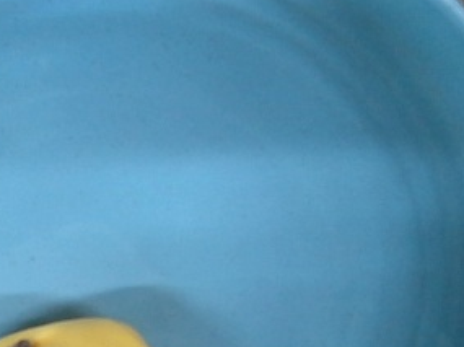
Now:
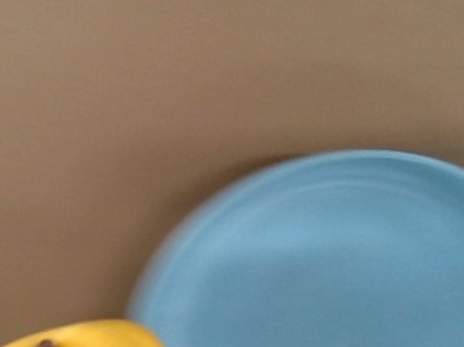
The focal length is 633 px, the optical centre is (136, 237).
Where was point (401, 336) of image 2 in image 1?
[242, 305]
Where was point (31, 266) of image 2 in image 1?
out of view
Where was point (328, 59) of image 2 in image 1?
out of view
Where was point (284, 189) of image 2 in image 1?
out of view
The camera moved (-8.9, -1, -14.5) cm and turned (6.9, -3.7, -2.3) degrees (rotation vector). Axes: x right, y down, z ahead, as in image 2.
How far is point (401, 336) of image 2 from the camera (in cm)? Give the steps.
Match in image 1: (242, 305)
Lens distortion: small
With the camera's turn undone = (242, 305) rotated by (-6.9, 3.7, 2.3) degrees = (283, 390)
Disparity in x = 283 - 401 = -118 px
Pixels from centre = 283 - 136 = 147 px
Depth = (focal length * move right - pixels from centre * move ahead) / disparity = (633 * (-8.9) - 147 * (-14.5)) / (-118) = (-5633.7 - (-2131.5)) / (-118) = -3502.2 / (-118) = 29.7 cm
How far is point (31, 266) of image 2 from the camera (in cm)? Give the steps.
Match in image 1: out of view, so can't triangulate
Depth ≈ 29.2 cm
